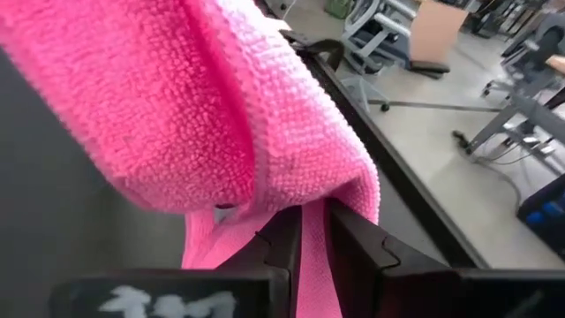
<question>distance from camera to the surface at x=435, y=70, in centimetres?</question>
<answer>335.5 centimetres.</answer>
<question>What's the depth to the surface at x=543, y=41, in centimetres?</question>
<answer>299.2 centimetres.</answer>
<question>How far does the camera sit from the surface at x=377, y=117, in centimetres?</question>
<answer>229.1 centimetres.</answer>
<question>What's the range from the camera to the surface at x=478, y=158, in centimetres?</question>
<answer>233.8 centimetres.</answer>
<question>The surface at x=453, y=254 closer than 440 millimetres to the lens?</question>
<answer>Yes.</answer>
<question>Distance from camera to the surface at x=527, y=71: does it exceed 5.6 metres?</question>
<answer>No.</answer>
